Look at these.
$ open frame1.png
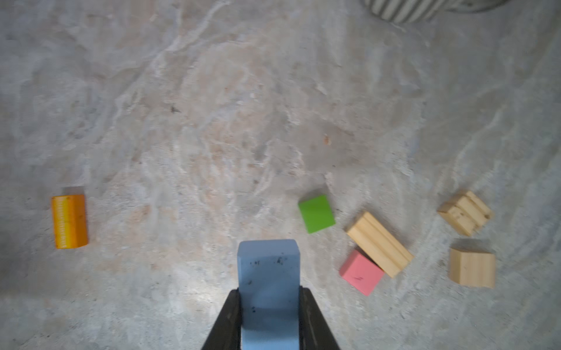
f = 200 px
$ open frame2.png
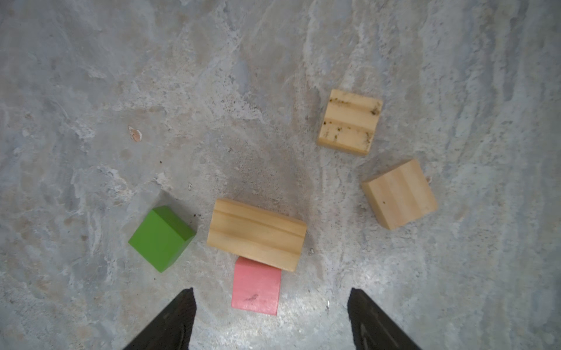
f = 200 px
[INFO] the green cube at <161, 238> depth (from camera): 13 centimetres.
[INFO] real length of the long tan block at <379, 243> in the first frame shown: 6 centimetres.
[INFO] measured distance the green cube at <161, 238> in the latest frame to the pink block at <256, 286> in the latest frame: 7 centimetres.
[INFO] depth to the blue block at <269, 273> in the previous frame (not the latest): 9 centimetres.
